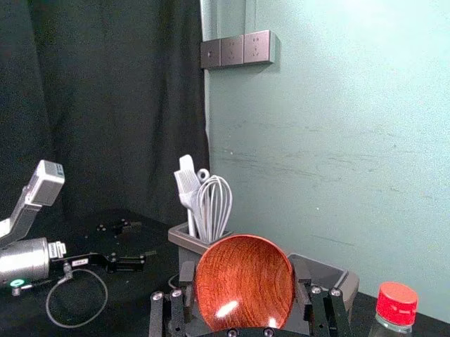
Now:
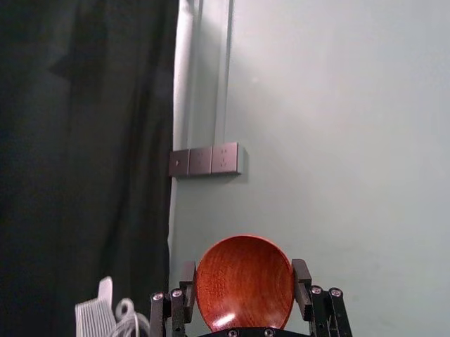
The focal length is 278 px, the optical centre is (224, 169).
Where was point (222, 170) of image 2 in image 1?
[254, 60]
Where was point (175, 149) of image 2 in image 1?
[205, 39]
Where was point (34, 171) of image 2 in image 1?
[83, 71]
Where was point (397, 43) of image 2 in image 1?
out of view
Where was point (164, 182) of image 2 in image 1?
[197, 74]
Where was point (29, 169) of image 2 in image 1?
[78, 69]
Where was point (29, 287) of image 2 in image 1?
[101, 169]
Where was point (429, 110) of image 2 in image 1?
out of view
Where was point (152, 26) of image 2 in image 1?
out of view
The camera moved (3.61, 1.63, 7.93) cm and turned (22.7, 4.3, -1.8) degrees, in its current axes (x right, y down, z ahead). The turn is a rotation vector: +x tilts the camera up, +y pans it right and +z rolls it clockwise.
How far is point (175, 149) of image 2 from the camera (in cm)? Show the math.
Match in image 1: (205, 39)
Lens distortion: small
Corrected for the turn = (205, 39) rotated by (-22.7, -4.3, 1.8) degrees = (189, 156)
Shift in x = 189 - 175 = 14 px
Pixels from centre = 189 - 224 = -35 px
Depth = (focal length × move right - pixels from centre × move ahead) / shift = (278 × 3.61 - (-35) × 7.93) / 14 = (1003.58 - (-277.55)) / 14 = 1281.13 / 14 = 91.5 cm
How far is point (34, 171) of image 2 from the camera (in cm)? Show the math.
Match in image 1: (83, 71)
Lens distortion: small
Corrected for the turn = (83, 71) rotated by (-22.7, -4.3, 1.8) degrees = (67, 179)
Shift in x = 67 - 34 = 33 px
Pixels from centre = 67 - 224 = -157 px
Depth = (focal length × move right - pixels from centre × move ahead) / shift = (278 × 3.61 - (-157) × 7.93) / 33 = (1003.58 - (-1245.01)) / 33 = 2248.59 / 33 = 68.1 cm
